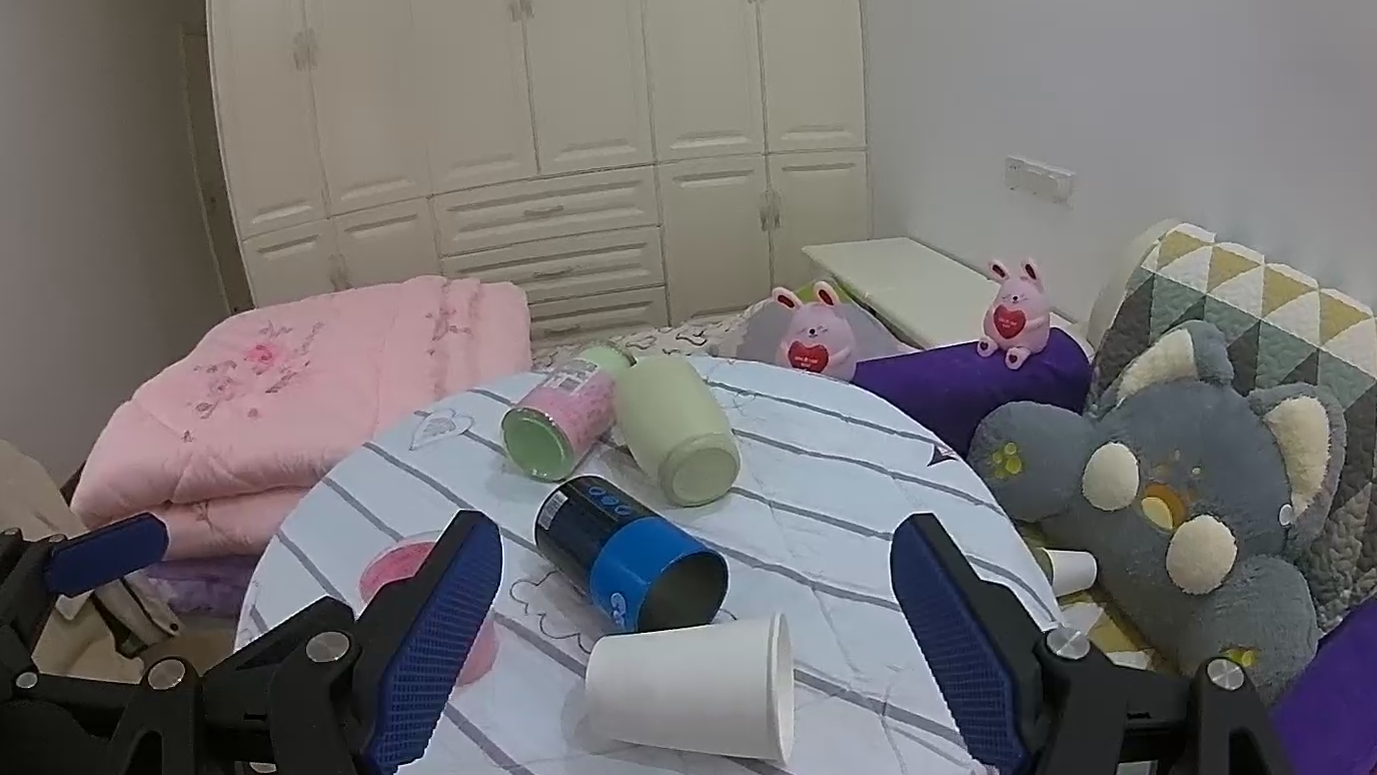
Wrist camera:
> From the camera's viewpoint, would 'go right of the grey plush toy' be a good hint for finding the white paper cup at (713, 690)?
No.
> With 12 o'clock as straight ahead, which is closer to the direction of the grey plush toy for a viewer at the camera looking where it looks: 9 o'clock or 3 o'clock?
3 o'clock.
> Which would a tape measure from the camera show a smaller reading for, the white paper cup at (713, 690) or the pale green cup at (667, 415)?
The white paper cup.
